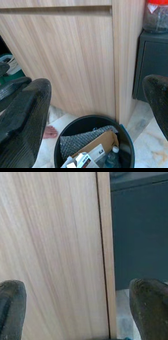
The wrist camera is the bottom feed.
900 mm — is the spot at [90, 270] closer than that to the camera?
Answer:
Yes.
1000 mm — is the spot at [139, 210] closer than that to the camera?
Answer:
Yes.
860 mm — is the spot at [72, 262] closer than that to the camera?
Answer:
Yes.
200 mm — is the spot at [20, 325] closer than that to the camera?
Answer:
Yes.
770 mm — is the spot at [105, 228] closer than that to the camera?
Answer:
Yes.
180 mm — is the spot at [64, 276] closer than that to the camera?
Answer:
No.
